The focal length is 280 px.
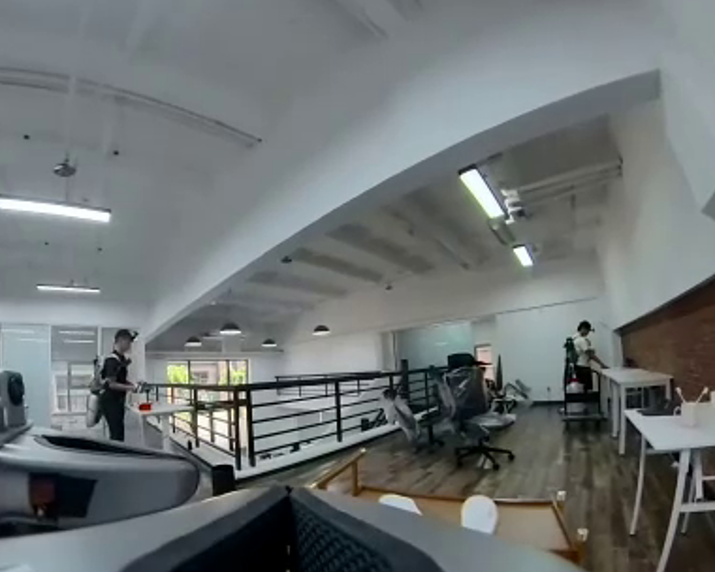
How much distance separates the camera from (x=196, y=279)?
338.4cm

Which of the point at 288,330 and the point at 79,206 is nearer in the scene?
the point at 79,206

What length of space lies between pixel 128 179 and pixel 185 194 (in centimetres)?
77.9

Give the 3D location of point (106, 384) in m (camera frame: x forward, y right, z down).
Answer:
(2.023, -2.508, 0.904)

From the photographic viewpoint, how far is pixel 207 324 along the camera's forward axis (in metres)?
5.17

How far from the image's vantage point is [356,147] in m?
1.83

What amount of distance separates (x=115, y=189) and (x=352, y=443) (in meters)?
4.75

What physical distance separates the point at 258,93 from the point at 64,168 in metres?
1.75

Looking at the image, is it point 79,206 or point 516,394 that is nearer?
point 79,206

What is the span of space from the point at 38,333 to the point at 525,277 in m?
9.71

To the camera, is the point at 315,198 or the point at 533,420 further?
the point at 533,420

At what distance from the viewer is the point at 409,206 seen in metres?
4.32

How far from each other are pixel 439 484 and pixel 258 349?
4313 mm

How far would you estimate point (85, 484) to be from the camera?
6.7 cm

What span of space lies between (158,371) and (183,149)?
13.896 ft

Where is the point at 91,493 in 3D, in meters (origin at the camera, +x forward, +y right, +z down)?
(0.067, -0.114, 0.088)

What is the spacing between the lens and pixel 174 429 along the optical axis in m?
3.73

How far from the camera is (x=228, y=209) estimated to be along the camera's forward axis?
2964mm

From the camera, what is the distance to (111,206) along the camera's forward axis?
3.16m

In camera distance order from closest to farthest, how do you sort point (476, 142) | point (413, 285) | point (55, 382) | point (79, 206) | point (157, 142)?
point (476, 142), point (79, 206), point (157, 142), point (55, 382), point (413, 285)

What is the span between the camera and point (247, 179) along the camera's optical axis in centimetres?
274.9

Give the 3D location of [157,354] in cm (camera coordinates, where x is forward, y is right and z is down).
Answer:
(467.2, -401.2, 126.3)

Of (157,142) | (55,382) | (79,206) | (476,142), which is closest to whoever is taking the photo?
(476,142)
